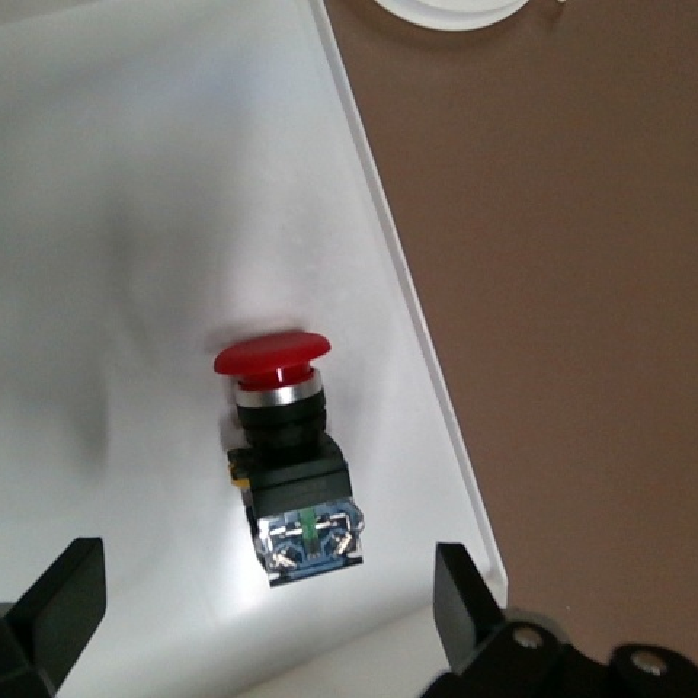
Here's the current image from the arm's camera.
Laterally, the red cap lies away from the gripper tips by 2 millimetres to the left.
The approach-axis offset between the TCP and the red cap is 23 millimetres.
